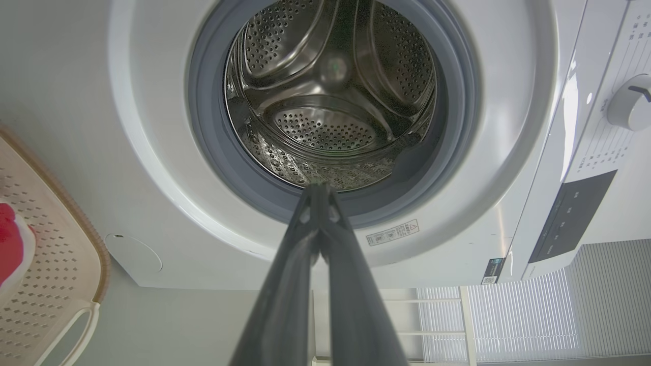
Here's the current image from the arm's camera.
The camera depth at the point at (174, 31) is 270 mm.
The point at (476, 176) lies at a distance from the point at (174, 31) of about 401 mm.
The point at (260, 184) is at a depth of 402 mm.
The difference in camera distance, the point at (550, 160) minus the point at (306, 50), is -323 mm.
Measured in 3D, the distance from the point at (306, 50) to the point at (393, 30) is 207 mm.
